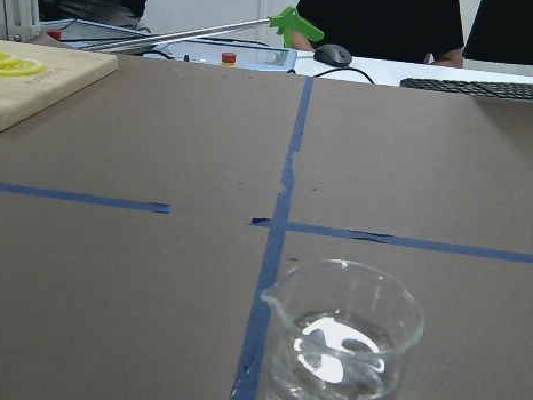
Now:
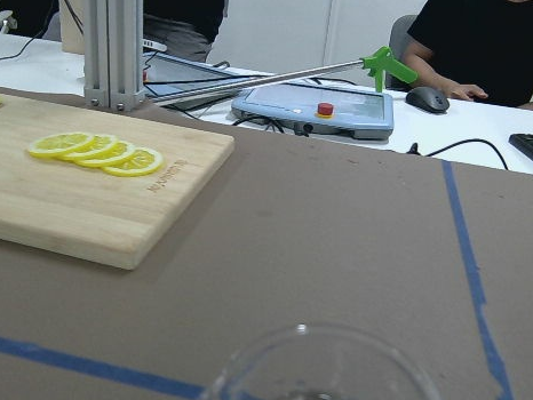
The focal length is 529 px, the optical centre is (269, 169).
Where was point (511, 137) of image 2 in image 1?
[402, 82]
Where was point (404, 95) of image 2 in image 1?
[312, 53]
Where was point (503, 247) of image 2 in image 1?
[331, 122]
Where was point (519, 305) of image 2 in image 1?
[326, 151]
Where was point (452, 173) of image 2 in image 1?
[311, 83]
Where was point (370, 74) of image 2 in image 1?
[278, 33]
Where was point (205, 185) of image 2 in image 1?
[82, 88]
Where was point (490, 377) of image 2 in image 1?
[279, 185]
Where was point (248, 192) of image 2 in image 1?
[121, 92]
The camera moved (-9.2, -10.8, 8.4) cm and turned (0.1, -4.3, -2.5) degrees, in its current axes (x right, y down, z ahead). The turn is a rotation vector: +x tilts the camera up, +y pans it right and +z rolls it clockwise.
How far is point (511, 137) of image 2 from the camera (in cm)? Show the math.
Match in image 1: (402, 82)
Lens distortion: small
Corrected for the turn = (402, 82) rotated by (-0.1, 4.3, 2.5) degrees = (449, 88)
Shift in x = 449 - 511 = -62 px
Pixels from centre = 449 - 269 = 180 px
Depth = (focal length * move right - pixels from centre * move ahead) / shift = (529 * (-9.2) - 180 * 8.4) / (-62) = (-4866.8 - 1512) / (-62) = -6378.8 / (-62) = 102.9 cm
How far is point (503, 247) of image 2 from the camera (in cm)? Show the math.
Match in image 1: (331, 122)
Lens distortion: small
Corrected for the turn = (331, 122) rotated by (-0.1, 4.3, 2.5) degrees = (374, 126)
Shift in x = 374 - 503 = -129 px
Pixels from centre = 374 - 269 = 105 px
Depth = (focal length * move right - pixels from centre * move ahead) / shift = (529 * (-9.2) - 105 * 8.4) / (-129) = (-4866.8 - 882) / (-129) = -5748.8 / (-129) = 44.6 cm
